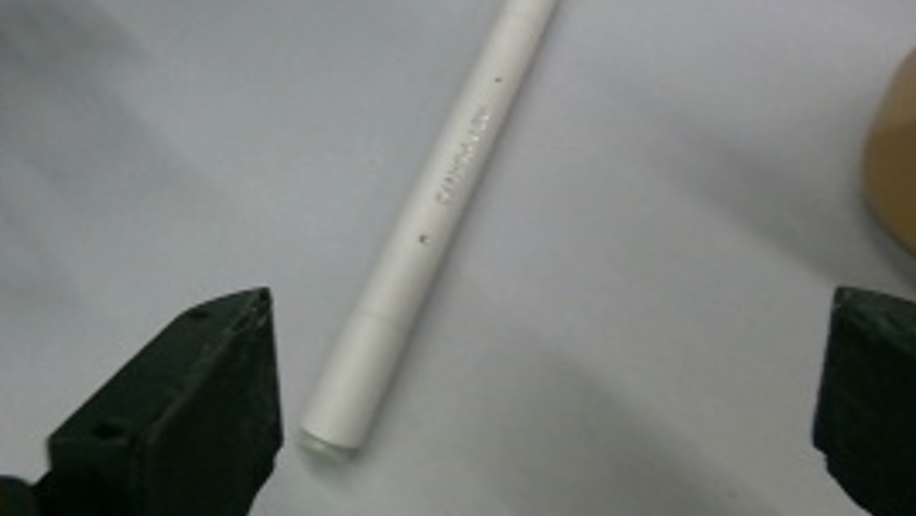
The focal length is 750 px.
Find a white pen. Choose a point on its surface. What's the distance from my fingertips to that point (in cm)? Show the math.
Where the fingertips would meet: pixel (539, 323), depth ≈ 11.2 cm
White pen: pixel (367, 350), depth ≈ 15.1 cm
Forward = object depth - fingertip depth = 15.1 - 11.2 = 3.9 cm
Right of the fingertips ≈ -3.2 cm
Down from the fingertips ≈ 0.8 cm
Straight-line distance = √(forward² + right² + down²) = √(3.9² + (-3.2)² + 0.8²) = 5.1 cm
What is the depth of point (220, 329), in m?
0.082
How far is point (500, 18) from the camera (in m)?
0.196
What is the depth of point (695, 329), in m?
0.152
